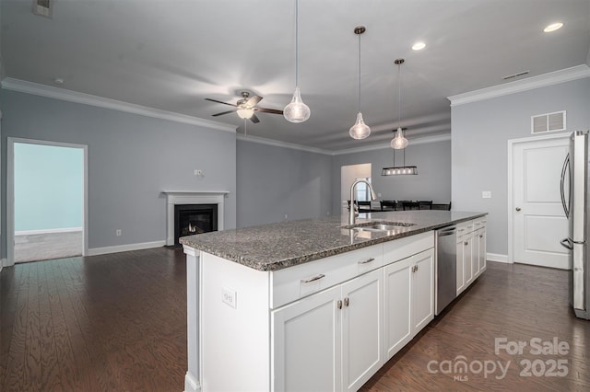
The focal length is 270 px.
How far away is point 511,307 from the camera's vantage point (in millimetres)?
2594

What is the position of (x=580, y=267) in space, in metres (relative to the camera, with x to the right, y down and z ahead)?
(2.54, 0.64, 2.38)

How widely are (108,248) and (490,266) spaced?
21.0ft

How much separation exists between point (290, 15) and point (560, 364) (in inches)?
134

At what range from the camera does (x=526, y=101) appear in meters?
4.04

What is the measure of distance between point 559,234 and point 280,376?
478cm

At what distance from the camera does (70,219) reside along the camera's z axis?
8.06 meters

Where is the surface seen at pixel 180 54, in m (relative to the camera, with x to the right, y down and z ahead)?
(-1.38, -1.70, 3.22)

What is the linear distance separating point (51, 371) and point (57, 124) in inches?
166

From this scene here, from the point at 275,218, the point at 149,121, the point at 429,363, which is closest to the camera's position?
the point at 429,363

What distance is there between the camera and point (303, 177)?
9211 millimetres

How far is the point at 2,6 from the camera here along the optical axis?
2.38m

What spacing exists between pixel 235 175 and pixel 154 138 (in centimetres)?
199

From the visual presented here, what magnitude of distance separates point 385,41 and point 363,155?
6.37 meters

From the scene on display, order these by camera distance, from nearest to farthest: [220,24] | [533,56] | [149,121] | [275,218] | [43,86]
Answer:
[220,24] < [533,56] < [43,86] < [149,121] < [275,218]

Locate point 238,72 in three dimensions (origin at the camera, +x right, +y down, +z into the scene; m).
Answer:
(-0.77, -1.69, 3.66)

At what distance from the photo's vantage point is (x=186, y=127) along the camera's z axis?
583cm

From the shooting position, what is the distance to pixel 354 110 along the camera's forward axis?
211 inches

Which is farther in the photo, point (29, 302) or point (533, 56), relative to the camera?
point (533, 56)

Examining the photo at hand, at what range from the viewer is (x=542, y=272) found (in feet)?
12.1

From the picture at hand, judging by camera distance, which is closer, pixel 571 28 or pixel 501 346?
pixel 501 346

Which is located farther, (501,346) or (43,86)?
(43,86)

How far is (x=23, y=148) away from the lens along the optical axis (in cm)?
718
